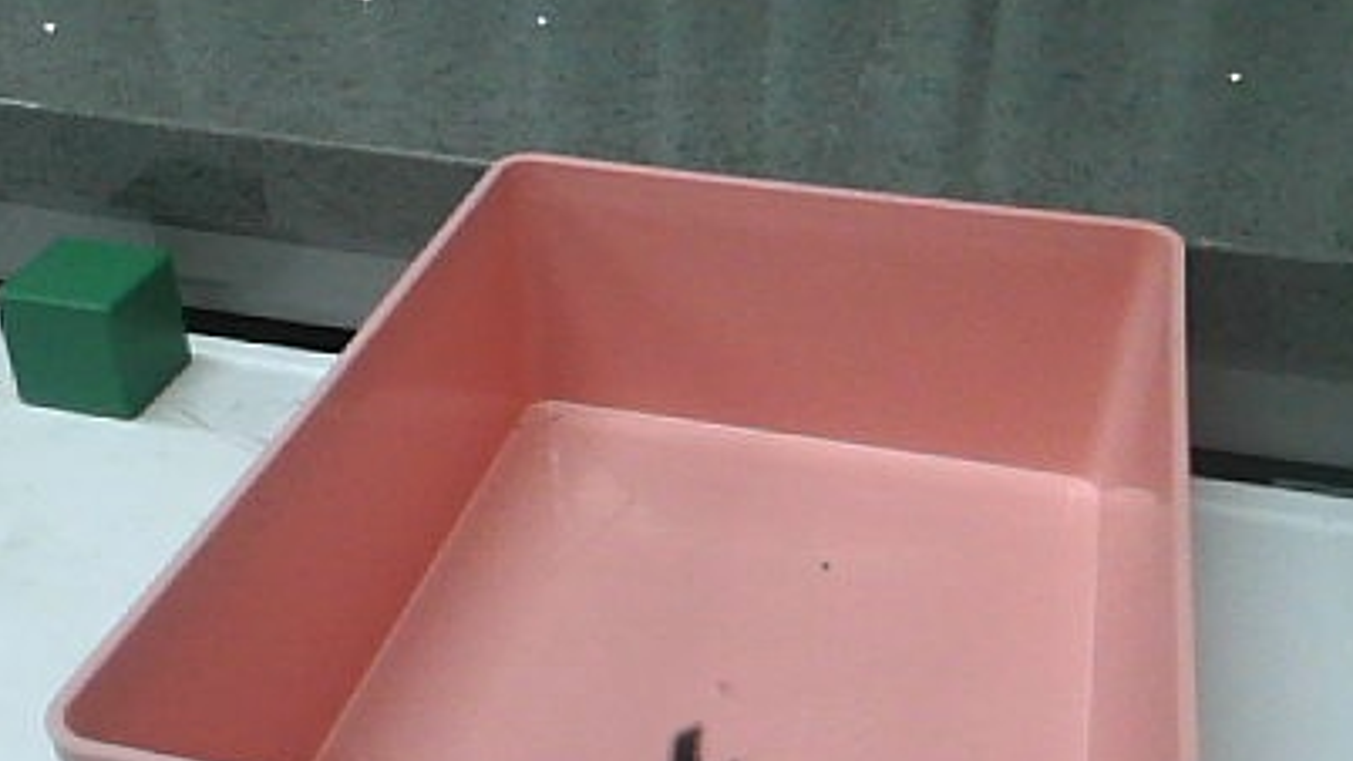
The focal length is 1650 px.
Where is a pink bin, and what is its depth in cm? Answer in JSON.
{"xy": [809, 473], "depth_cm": 60.6}
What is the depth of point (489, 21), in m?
0.738
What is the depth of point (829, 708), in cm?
50.3
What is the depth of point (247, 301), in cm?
67.9
